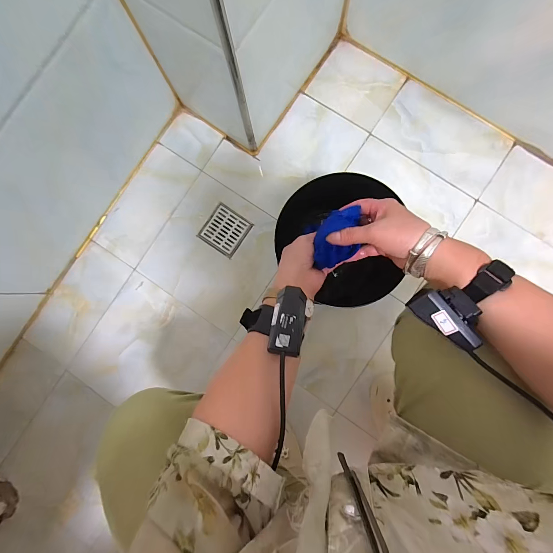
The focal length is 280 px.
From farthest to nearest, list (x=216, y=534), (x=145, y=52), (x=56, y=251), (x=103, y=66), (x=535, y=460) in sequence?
1. (x=56, y=251)
2. (x=145, y=52)
3. (x=103, y=66)
4. (x=535, y=460)
5. (x=216, y=534)

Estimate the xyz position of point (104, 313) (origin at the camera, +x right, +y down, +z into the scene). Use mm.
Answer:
(-434, 93, 714)

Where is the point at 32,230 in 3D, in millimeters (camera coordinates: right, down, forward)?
(-513, -96, 595)

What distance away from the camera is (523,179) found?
0.69m

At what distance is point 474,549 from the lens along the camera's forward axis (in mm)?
157

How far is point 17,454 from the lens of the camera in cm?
69.8

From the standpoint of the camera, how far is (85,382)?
68.8cm

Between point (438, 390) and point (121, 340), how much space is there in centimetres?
67.2

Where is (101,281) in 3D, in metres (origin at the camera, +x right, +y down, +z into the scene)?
(-0.438, 0.013, 0.710)

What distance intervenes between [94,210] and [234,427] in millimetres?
652

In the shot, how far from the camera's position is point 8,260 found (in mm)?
590

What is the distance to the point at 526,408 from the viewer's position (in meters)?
0.29

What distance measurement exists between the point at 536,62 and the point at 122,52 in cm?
79.9

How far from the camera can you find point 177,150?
720 mm

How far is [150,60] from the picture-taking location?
0.58 metres

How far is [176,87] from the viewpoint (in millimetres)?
671

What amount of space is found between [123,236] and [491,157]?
93.8 centimetres

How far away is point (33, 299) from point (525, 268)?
1228mm

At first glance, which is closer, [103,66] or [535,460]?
[535,460]

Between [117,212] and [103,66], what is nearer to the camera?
[103,66]

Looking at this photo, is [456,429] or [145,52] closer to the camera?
[456,429]

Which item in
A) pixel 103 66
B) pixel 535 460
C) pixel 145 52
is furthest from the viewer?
pixel 145 52

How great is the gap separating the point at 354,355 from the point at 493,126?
661 mm
